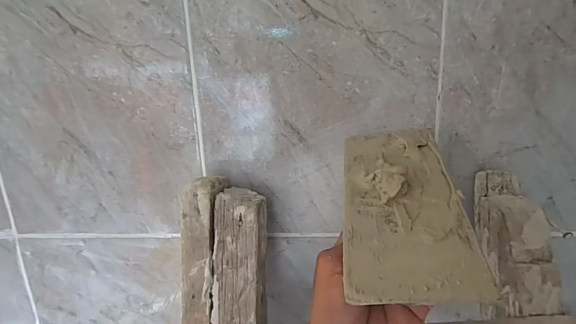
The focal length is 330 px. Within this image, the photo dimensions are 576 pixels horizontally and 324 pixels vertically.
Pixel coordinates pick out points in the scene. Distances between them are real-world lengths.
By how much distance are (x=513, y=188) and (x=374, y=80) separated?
0.181m

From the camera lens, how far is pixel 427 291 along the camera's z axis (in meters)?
0.192

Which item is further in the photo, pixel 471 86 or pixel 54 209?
pixel 54 209

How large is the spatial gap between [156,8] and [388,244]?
0.309 metres

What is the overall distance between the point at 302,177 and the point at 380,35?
163 millimetres

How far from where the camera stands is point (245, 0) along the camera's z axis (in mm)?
323

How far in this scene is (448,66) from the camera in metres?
0.329

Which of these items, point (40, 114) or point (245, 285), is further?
point (40, 114)

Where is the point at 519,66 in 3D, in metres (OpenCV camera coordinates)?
(0.224, -0.092, 0.326)

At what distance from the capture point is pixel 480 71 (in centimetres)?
32.8

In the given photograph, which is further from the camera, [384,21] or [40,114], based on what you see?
[40,114]

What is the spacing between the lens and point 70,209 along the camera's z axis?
1.288 feet

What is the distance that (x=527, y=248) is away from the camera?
30.0 centimetres

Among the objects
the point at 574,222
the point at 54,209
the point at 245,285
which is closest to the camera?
the point at 245,285

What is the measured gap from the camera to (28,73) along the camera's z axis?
352mm

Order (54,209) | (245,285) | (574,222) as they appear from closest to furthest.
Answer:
1. (245,285)
2. (574,222)
3. (54,209)

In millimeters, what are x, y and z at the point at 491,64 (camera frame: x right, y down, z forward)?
(198, -95, 326)

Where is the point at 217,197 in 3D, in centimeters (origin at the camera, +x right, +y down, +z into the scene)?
(-7.0, 3.5, 32.5)

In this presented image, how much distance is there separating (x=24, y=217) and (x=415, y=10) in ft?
1.651

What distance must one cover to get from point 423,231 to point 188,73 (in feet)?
0.882

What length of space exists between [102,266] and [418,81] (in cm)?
42.6

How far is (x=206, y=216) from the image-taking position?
1.049 feet

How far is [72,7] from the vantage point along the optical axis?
33.1 centimetres
